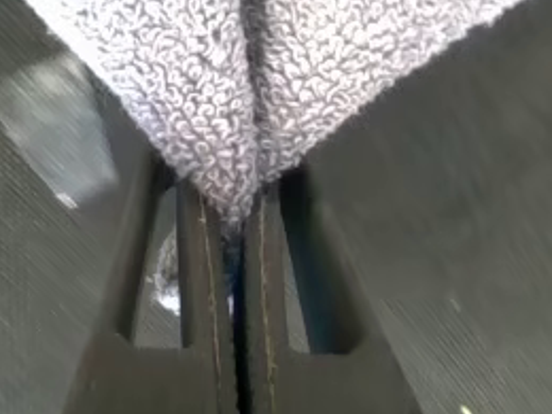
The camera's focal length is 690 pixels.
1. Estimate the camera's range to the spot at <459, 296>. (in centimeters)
16.3 cm
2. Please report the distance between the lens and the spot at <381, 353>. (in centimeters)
8.8 cm
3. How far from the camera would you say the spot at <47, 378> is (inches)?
6.2 in
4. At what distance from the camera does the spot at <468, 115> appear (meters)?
0.140 m
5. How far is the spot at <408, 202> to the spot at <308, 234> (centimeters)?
4.9 cm
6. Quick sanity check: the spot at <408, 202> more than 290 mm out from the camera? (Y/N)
N
